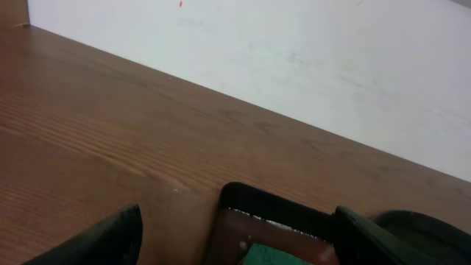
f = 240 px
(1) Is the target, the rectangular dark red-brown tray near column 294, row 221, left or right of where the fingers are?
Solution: Right.
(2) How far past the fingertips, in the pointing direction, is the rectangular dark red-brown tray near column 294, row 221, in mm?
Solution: 159 mm.
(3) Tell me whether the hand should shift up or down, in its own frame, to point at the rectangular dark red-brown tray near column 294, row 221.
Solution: Down.
